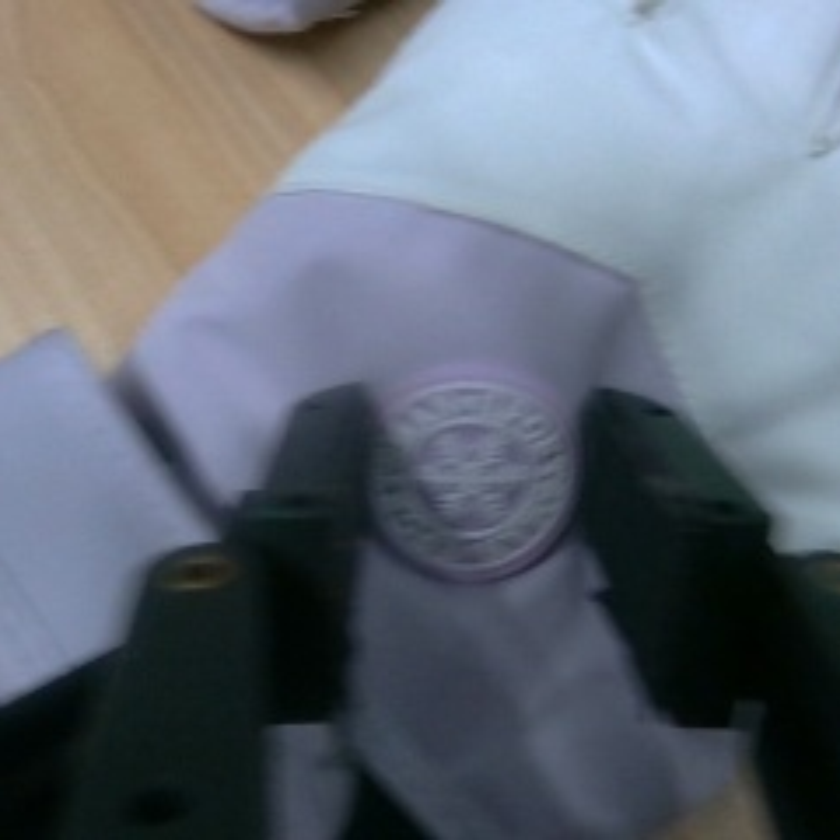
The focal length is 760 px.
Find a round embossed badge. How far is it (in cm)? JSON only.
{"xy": [477, 460], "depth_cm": 10.1}
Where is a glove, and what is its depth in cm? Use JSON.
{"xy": [754, 211], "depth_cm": 12.1}
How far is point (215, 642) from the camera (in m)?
0.059
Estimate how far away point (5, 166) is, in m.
0.146
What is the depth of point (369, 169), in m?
0.120
